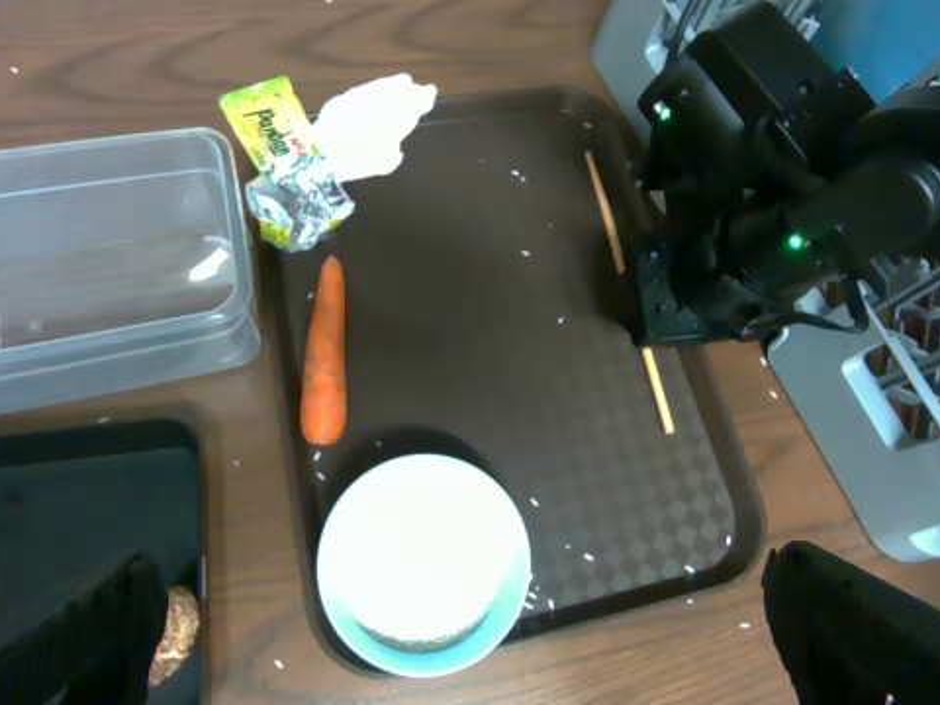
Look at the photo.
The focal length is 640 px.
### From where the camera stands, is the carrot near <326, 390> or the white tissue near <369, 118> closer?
the carrot

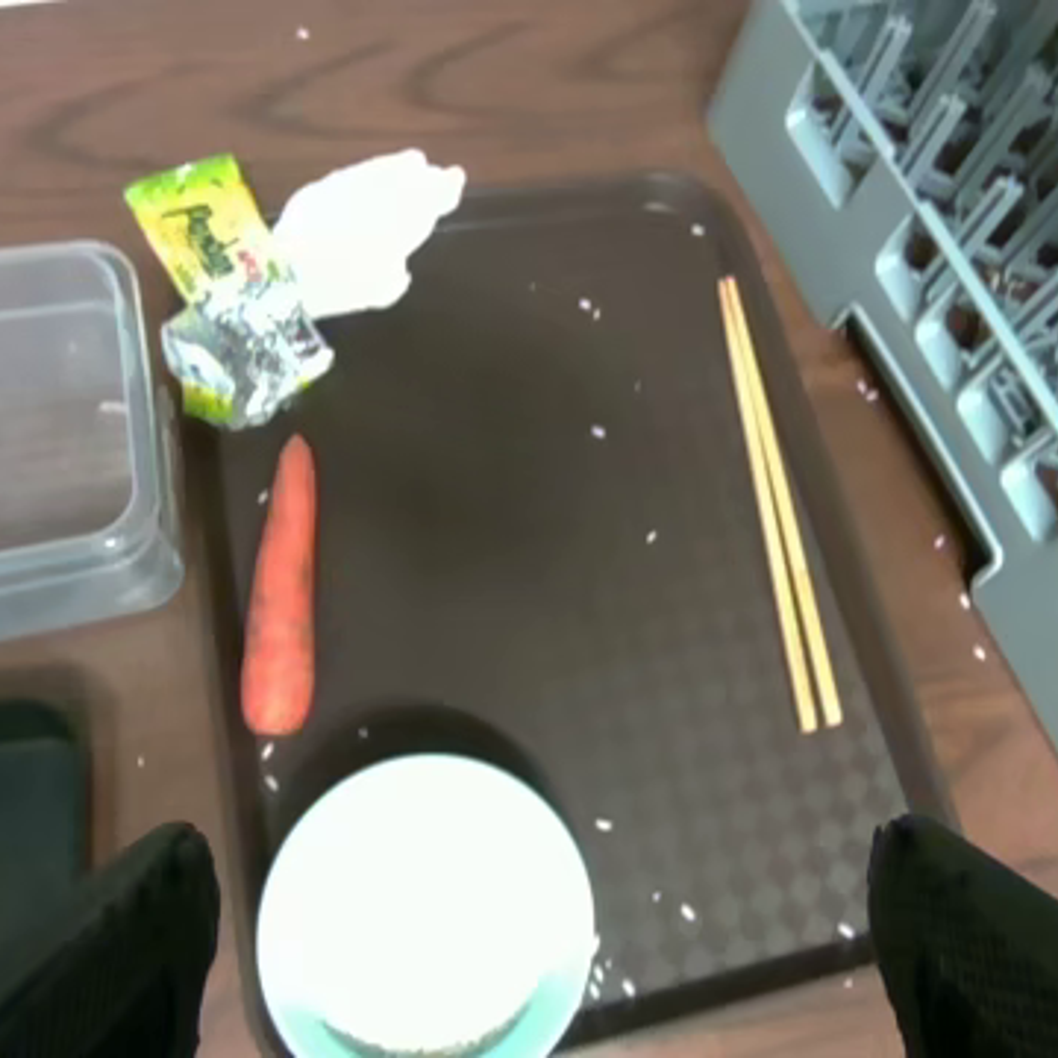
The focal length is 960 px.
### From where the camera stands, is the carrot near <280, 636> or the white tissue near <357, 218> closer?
the carrot

